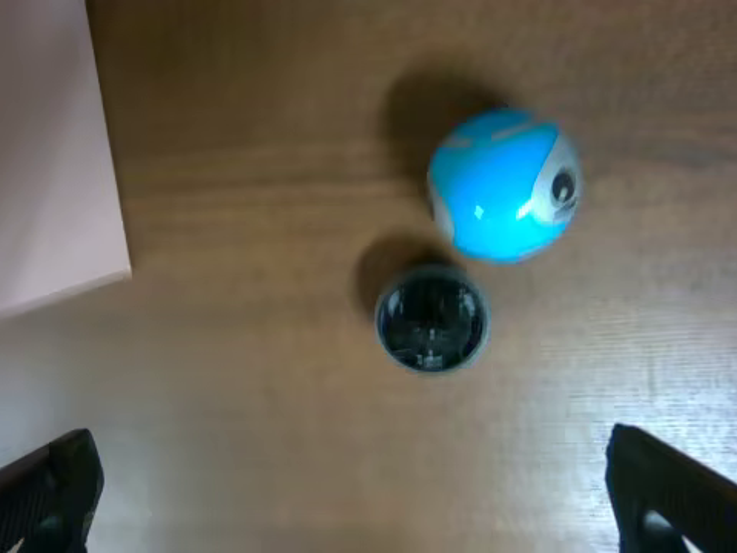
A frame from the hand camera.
The blue ball would fall on which page of a book spread, right or left, if the image is printed as-is?
right
Which side edge of the image is the blue ball not close to, right or left?
left
